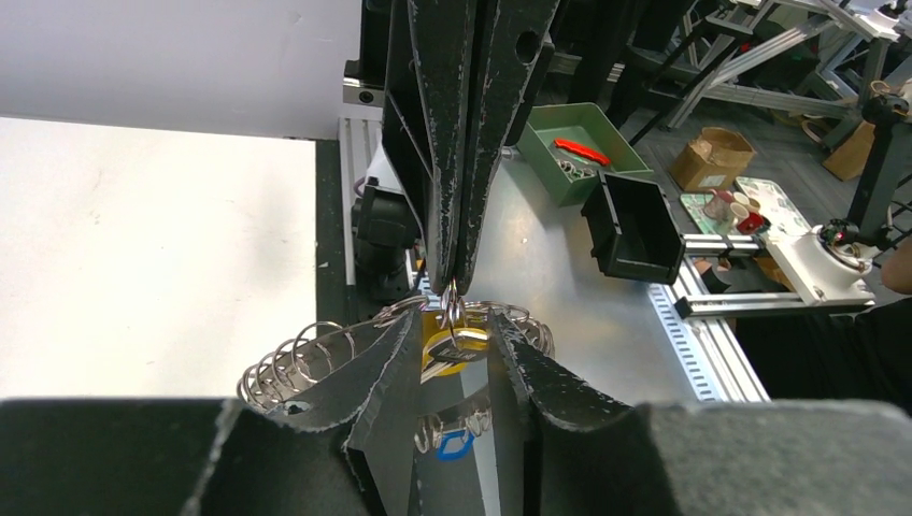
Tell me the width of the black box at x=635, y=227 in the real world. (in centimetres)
14.4
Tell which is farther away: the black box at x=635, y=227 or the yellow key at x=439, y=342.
black box
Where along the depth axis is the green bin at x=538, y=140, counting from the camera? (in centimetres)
80.9
